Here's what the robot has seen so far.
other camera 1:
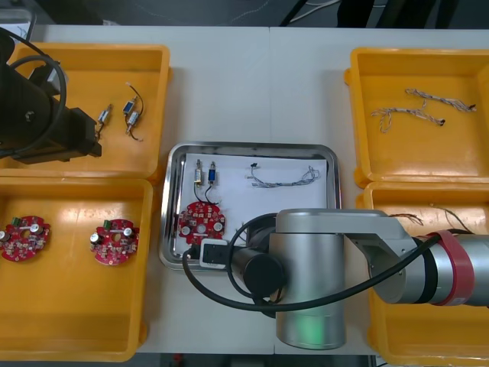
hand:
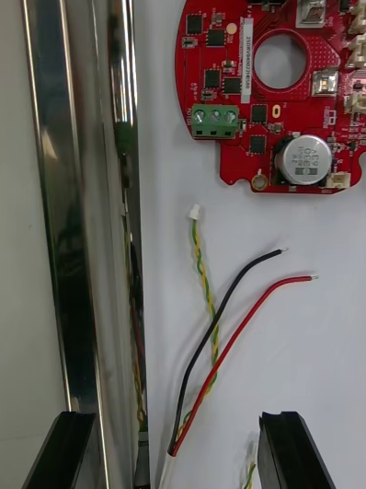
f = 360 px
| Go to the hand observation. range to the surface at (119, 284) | 12.9 cm |
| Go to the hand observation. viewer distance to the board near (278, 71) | 13.2 cm |
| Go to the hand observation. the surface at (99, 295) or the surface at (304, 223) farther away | the surface at (304, 223) |
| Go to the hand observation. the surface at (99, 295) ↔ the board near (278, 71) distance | 10.2 cm |
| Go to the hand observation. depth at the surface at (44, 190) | 10.3 cm |
